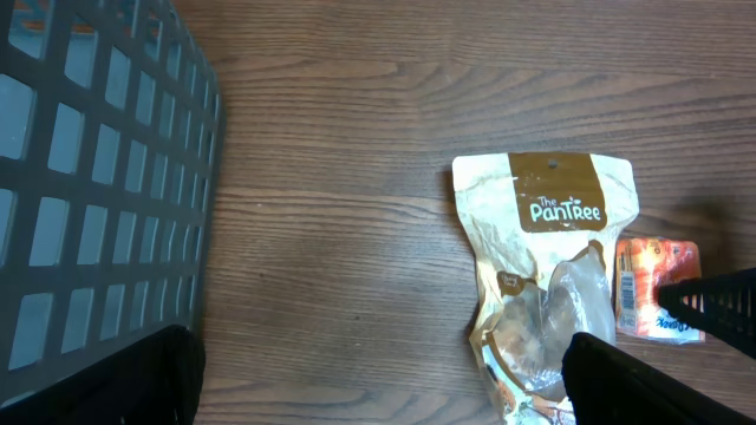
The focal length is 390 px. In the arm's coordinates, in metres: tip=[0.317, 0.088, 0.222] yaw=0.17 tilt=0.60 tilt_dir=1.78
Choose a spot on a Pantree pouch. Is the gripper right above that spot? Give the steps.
Pantree pouch: at (547, 204)
Where the gripper would land: (386, 293)
Error right in the image: about 0.119 m
Error up in the image: about 0.067 m
Image right, in the arm's axes = (cos(yaw), sin(yaw)) = (cos(0.17), sin(0.17)) = (0.986, 0.169)
Image up, in the arm's axes = (-sin(yaw), cos(yaw)) = (-0.169, 0.986)
Move = error right * image right + error up * image up = 0.119 * (0.986, 0.169) + 0.067 * (-0.169, 0.986) = (0.106, 0.086) m
Target = tip + move = (0.317, 0.088) + (0.106, 0.086) = (0.423, 0.174) m
Distance to move = sqrt(0.106^2 + 0.086^2) = 0.136 m
Lined up (within 0.02 m)? 0.136 >= 0.02, so no
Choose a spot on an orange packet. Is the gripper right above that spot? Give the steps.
Orange packet: at (657, 261)
Where the gripper would land: (386, 293)
Error right in the image: about 0.209 m
Error up in the image: about 0.026 m
Image right, in the arm's axes = (cos(yaw), sin(yaw)) = (cos(0.17), sin(0.17)) = (0.986, 0.169)
Image up, in the arm's axes = (-sin(yaw), cos(yaw)) = (-0.169, 0.986)
Move = error right * image right + error up * image up = 0.209 * (0.986, 0.169) + 0.026 * (-0.169, 0.986) = (0.202, 0.061) m
Target = tip + move = (0.317, 0.088) + (0.202, 0.061) = (0.519, 0.149) m
Distance to move = sqrt(0.202^2 + 0.061^2) = 0.211 m
Lined up (within 0.02 m)? 0.211 >= 0.02, so no
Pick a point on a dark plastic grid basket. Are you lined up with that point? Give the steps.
Dark plastic grid basket: at (113, 113)
Where the gripper would land: (386, 293)
Error right in the image: about -0.124 m
Error up in the image: about 0.089 m
Image right, in the arm's axes = (cos(yaw), sin(yaw)) = (cos(0.17), sin(0.17)) = (0.986, 0.169)
Image up, in the arm's axes = (-sin(yaw), cos(yaw)) = (-0.169, 0.986)
Move = error right * image right + error up * image up = -0.124 * (0.986, 0.169) + 0.089 * (-0.169, 0.986) = (-0.137, 0.067) m
Target = tip + move = (0.317, 0.088) + (-0.137, 0.067) = (0.180, 0.155) m
Distance to move = sqrt((-0.137)^2 + 0.067^2) = 0.153 m
Lined up (within 0.02 m)? 0.153 >= 0.02, so no
